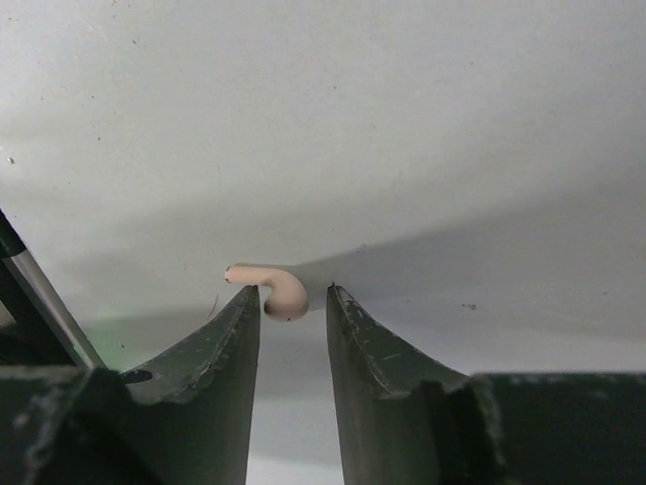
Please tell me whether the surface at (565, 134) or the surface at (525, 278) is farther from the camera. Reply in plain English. Comparing how far the surface at (565, 134) and the surface at (525, 278) are from the camera, the farther is the surface at (525, 278).
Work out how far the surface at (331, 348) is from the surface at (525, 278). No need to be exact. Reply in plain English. The segment joining the surface at (331, 348) and the surface at (525, 278) has a length of 7 centimeters.
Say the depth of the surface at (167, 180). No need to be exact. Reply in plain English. Along the camera's viewing axis, the surface at (167, 180) is 14 centimeters out.
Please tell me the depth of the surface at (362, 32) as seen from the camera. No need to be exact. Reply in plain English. The surface at (362, 32) lies at roughly 11 centimeters from the camera.
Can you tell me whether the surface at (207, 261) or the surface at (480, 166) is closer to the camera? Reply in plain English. From the camera's viewpoint, the closer of the surface at (207, 261) and the surface at (480, 166) is the surface at (480, 166).
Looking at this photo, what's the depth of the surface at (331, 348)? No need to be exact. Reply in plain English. In camera coordinates, the surface at (331, 348) has a depth of 15 centimeters.
